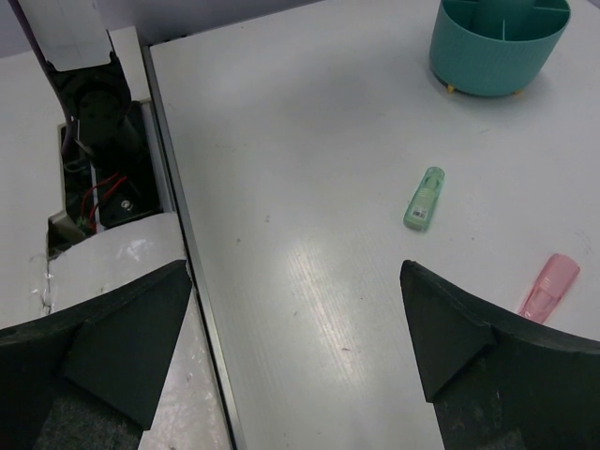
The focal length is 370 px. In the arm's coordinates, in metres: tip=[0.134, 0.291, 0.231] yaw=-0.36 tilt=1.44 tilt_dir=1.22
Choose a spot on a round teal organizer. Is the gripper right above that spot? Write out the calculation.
Round teal organizer: pixel (492, 46)
Spot straight below the gripper: (317, 372)
Offset right in the picture: about 0.206 m
Offset up in the picture: about 0.330 m
Picture right, in the arm's axes = (cos(yaw), sin(yaw)) = (cos(-0.36), sin(-0.36)) = (0.936, -0.352)
Picture up, in the arm's axes = (-sin(yaw), cos(yaw)) = (0.352, 0.936)
Move = offset right * picture right + offset up * picture up = 0.206 * (0.936, -0.352) + 0.330 * (0.352, 0.936) = (0.309, 0.236) m
Goal = tip + move = (0.134, 0.291) + (0.309, 0.236) = (0.443, 0.527) m
Distance to move = sqrt(0.309^2 + 0.236^2) = 0.389 m
Lined up (within 0.02 m)? 0.389 >= 0.02, so no
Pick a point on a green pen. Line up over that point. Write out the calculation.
Green pen: pixel (417, 217)
Spot straight below the gripper: (317, 372)
Offset right in the picture: about 0.108 m
Offset up in the picture: about 0.152 m
Picture right, in the arm's axes = (cos(yaw), sin(yaw)) = (cos(-0.36), sin(-0.36)) = (0.936, -0.352)
Picture up, in the arm's axes = (-sin(yaw), cos(yaw)) = (0.352, 0.936)
Move = offset right * picture right + offset up * picture up = 0.108 * (0.936, -0.352) + 0.152 * (0.352, 0.936) = (0.155, 0.104) m
Goal = tip + move = (0.134, 0.291) + (0.155, 0.104) = (0.289, 0.395) m
Distance to move = sqrt(0.155^2 + 0.104^2) = 0.187 m
Lined up before moving (within 0.02 m)? 0.187 >= 0.02, so no
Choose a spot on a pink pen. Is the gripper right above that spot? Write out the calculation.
Pink pen: pixel (559, 272)
Spot straight below the gripper: (317, 372)
Offset right in the picture: about 0.236 m
Offset up in the picture: about 0.088 m
Picture right, in the arm's axes = (cos(yaw), sin(yaw)) = (cos(-0.36), sin(-0.36)) = (0.936, -0.352)
Picture up, in the arm's axes = (-sin(yaw), cos(yaw)) = (0.352, 0.936)
Move = offset right * picture right + offset up * picture up = 0.236 * (0.936, -0.352) + 0.088 * (0.352, 0.936) = (0.252, -0.001) m
Goal = tip + move = (0.134, 0.291) + (0.252, -0.001) = (0.386, 0.290) m
Distance to move = sqrt(0.252^2 + (-0.001)^2) = 0.252 m
Lined up (within 0.02 m)? 0.252 >= 0.02, so no
